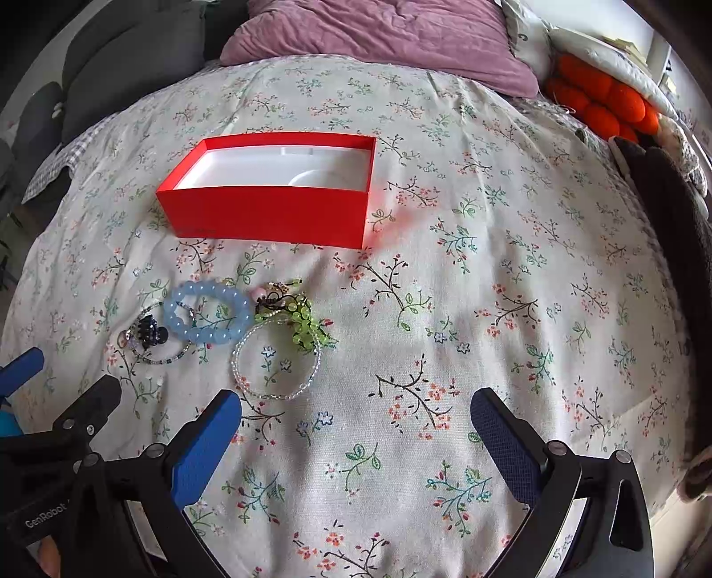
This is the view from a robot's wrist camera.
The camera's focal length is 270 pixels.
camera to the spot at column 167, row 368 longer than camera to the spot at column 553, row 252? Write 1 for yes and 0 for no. 0
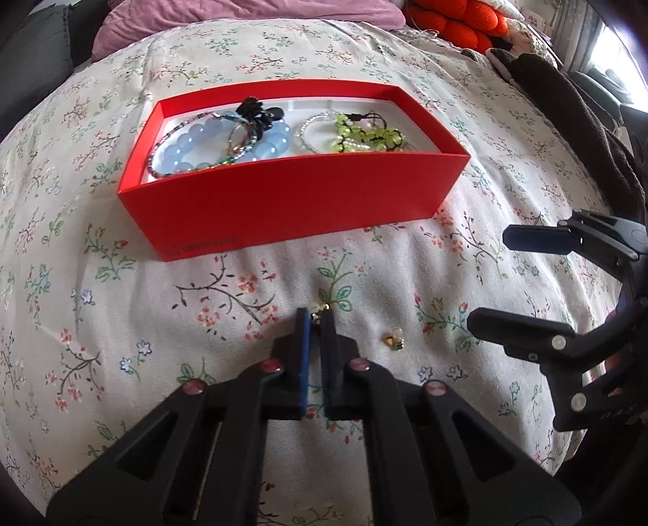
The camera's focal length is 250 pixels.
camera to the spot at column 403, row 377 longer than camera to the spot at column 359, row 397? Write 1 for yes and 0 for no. 1
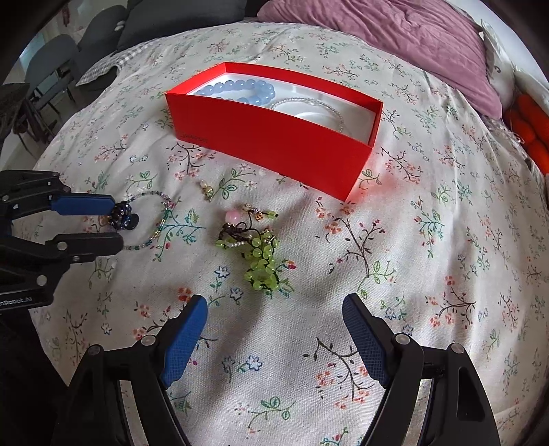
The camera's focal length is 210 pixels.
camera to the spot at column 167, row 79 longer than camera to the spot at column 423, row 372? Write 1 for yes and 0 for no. 1
